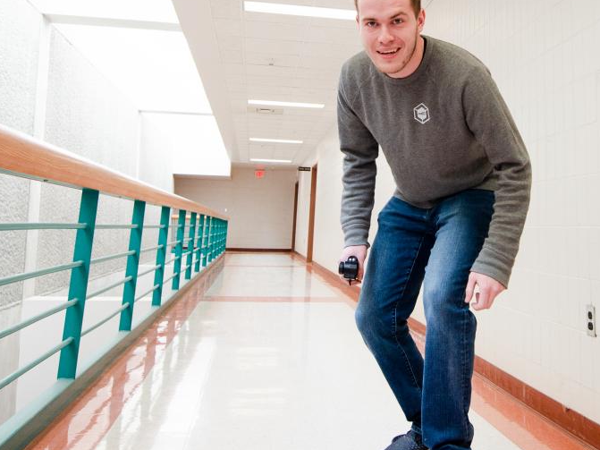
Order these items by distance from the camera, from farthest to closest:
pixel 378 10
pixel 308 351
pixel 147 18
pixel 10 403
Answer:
1. pixel 147 18
2. pixel 10 403
3. pixel 308 351
4. pixel 378 10

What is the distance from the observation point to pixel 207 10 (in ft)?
13.9

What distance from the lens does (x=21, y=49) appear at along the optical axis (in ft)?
12.8

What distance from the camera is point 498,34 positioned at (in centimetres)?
288

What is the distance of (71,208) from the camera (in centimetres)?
514

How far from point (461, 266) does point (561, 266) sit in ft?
4.03

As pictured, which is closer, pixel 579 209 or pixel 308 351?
pixel 579 209

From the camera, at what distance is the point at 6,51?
3618mm

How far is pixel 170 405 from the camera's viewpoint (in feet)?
6.00

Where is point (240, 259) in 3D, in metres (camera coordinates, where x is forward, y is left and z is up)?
(11.58, 1.44, -0.75)

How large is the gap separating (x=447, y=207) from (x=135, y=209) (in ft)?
5.88

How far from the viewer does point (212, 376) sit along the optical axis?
2247mm

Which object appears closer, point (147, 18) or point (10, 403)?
point (10, 403)

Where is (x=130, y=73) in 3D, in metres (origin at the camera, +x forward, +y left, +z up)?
(7.19, 2.55, 2.24)

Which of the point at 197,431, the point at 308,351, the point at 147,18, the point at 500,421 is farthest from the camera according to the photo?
the point at 147,18

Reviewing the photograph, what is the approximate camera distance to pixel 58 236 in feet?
16.0

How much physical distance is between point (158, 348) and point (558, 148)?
6.68 ft

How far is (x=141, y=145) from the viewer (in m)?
8.58

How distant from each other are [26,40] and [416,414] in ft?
13.8

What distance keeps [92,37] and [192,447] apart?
5540 millimetres

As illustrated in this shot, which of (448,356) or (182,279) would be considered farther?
(182,279)

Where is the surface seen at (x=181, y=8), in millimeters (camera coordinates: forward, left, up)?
(4150, 1018, 1829)

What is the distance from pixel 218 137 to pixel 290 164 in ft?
11.3
